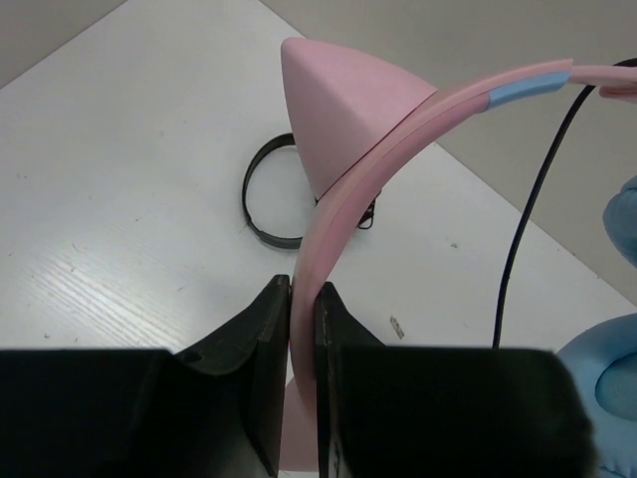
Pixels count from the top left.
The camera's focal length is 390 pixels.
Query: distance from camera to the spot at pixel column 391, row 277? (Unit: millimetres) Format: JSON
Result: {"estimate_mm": 537}
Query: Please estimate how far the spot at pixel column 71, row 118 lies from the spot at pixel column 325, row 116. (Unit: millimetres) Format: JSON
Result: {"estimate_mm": 446}
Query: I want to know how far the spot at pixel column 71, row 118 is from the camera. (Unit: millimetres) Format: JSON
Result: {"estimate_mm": 443}
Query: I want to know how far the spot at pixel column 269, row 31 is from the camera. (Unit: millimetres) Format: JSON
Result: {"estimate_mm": 584}
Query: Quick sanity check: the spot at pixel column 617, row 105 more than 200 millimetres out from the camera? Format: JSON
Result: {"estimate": true}
